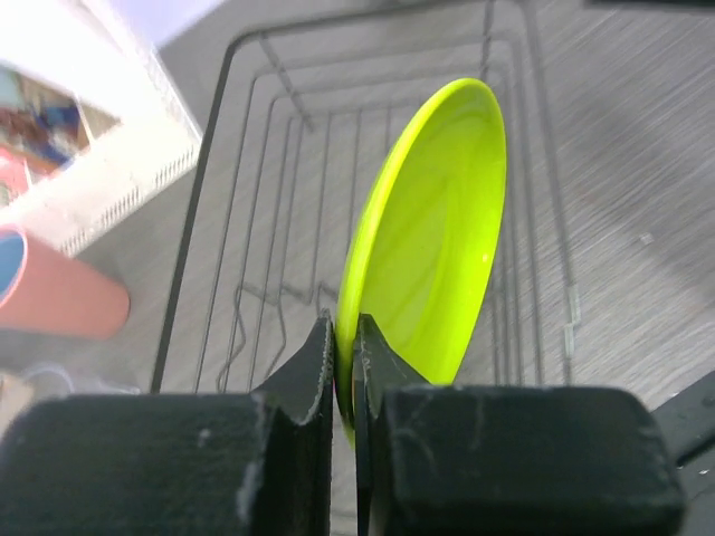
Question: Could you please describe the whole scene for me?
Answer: A dark two-fingered gripper is holding a lime-green plate on its edge above a metal wire rack. The rack stands on a grey surface, with a pink cup lying to the left. A white object with a slotted edge is also partly visible in the upper left.

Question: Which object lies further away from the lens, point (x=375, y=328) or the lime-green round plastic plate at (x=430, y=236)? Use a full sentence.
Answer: Of point (x=375, y=328) and the lime-green round plastic plate at (x=430, y=236), the one with the larger depth is the lime-green round plastic plate at (x=430, y=236).

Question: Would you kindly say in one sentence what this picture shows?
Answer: It shows a bright green plate gripped between two dark fingers over a wire rack on a grey surface.

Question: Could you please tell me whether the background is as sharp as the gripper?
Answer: No, the background looks softer and blurrier than the gripper.

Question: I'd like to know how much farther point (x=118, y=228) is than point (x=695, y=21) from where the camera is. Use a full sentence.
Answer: Taking point (x=695, y=21) as the reference, point (x=118, y=228) is farther away by 4.9 inches.

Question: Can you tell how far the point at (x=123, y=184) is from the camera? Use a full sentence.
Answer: Relative to the camera, the point at (x=123, y=184) sits at a depth of 19.0 inches.

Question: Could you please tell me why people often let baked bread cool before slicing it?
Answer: Cooling lets the crumb set, so the bread slices cleanly instead of turning gummy.

